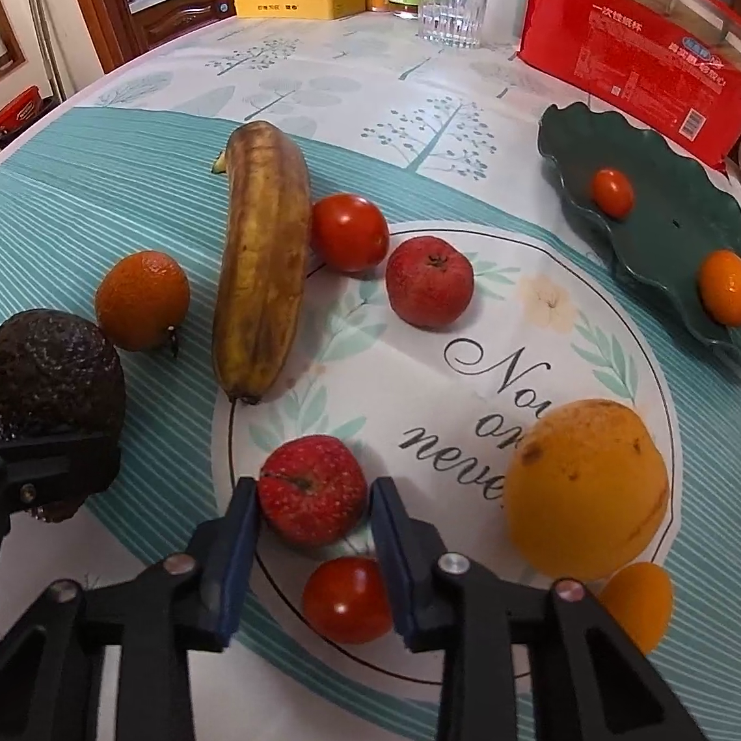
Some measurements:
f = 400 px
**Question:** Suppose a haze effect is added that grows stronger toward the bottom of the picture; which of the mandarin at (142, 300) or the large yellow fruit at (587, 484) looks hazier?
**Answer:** the large yellow fruit

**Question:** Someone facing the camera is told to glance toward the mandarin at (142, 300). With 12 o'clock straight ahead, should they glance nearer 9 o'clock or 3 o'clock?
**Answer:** 3 o'clock

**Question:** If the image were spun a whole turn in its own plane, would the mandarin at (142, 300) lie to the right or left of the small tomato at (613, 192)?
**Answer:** left

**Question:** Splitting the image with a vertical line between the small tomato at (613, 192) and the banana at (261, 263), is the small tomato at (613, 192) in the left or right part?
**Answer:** right

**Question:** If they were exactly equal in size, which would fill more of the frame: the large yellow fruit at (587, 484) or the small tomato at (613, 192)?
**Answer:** the large yellow fruit

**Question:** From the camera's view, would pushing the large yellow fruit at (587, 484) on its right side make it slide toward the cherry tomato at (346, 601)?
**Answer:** yes

